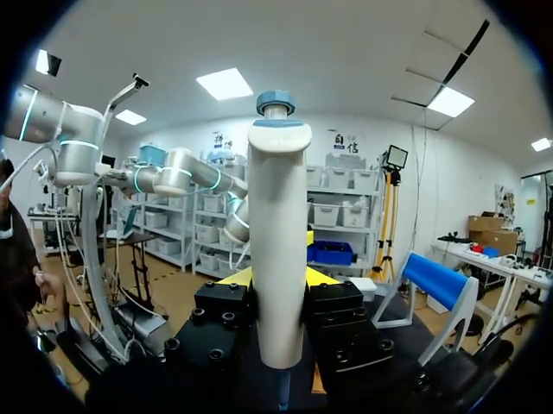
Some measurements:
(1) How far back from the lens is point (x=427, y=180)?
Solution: 215cm
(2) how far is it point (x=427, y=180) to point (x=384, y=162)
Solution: 132cm
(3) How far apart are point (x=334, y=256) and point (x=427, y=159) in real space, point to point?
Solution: 220cm
